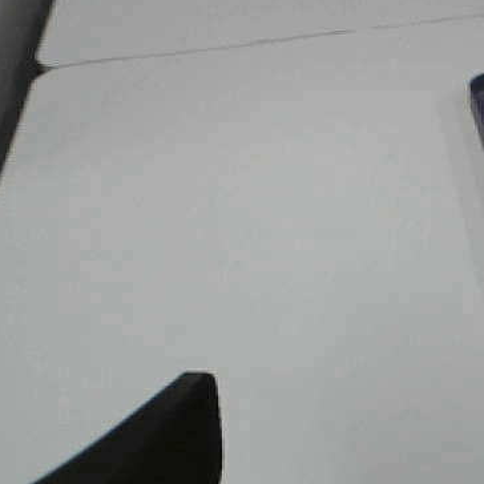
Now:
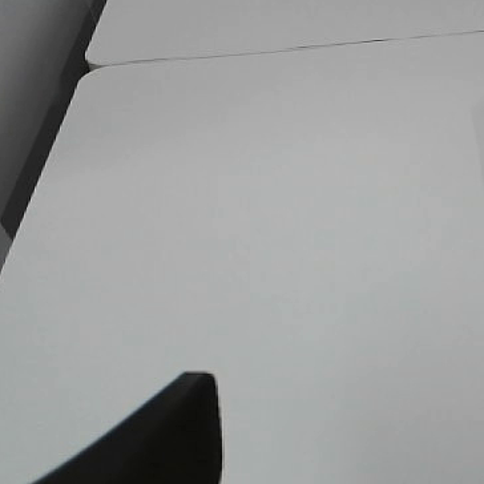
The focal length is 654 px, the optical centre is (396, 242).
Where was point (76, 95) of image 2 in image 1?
[30, 98]
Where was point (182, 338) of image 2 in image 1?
[157, 348]
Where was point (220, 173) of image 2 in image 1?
[185, 176]
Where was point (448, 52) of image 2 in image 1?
[410, 42]
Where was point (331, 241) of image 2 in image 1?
[304, 241]
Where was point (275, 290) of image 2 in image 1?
[250, 294]
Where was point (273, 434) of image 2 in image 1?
[256, 440]
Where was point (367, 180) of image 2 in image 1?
[336, 176]
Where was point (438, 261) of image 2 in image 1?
[411, 256]
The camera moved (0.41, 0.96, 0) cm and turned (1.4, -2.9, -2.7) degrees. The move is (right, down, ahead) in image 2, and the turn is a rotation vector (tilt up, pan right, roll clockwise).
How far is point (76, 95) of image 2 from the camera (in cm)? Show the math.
In image 1: (30, 98)
Lens distortion: too large to triangulate
Depth by eye ≈ 65.5 cm
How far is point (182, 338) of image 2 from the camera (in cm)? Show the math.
In image 1: (157, 348)
Lens distortion: small
With the camera's turn undone = (157, 348) rotated by (-1.4, 2.9, 2.7) degrees = (188, 352)
Disparity in y = 352 − 338 = 14 px
Pixels from centre = 352 − 242 = 110 px
Depth = (focal length × move down − pixels from centre × move ahead) / disparity = (654 × 0.96 − 110 × 0) / 14 = (627.84 − 0) / 14 = 627.84 / 14 = 44.8 cm
